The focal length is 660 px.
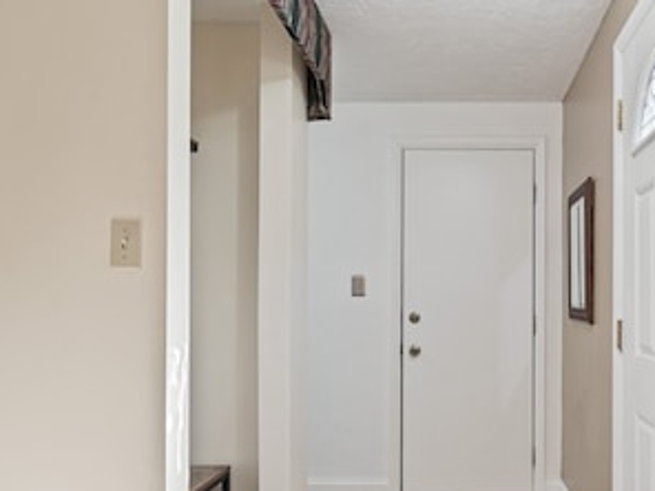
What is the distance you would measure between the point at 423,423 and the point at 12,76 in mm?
2755

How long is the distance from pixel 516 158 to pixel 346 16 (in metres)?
1.45

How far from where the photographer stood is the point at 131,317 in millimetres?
1571

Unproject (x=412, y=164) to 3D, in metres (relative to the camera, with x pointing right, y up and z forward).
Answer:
(0.51, 0.46, 3.86)

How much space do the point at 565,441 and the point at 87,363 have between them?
2648mm

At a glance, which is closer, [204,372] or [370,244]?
[204,372]

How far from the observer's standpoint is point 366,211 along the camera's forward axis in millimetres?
3853

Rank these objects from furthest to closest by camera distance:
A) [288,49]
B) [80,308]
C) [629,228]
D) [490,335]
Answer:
[490,335] > [288,49] > [629,228] > [80,308]

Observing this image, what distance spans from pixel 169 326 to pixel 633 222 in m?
1.45

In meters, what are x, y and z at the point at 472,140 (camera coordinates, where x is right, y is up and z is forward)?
(0.84, 0.60, 3.79)

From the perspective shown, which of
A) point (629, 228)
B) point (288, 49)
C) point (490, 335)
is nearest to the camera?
point (629, 228)

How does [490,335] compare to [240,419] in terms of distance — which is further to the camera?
[490,335]

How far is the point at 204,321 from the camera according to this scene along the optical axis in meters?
2.79

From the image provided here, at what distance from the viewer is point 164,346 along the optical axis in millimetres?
1547

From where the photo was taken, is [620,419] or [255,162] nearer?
[620,419]

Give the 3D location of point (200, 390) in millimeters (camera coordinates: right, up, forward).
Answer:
(-490, -590, 2772)

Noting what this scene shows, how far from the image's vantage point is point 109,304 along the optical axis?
1588mm

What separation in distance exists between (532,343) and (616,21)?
1875mm

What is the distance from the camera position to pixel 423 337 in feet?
12.3

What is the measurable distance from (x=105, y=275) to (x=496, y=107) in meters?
2.78

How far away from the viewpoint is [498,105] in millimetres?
3790

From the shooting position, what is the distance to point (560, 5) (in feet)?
8.28

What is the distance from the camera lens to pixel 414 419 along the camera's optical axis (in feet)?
12.2
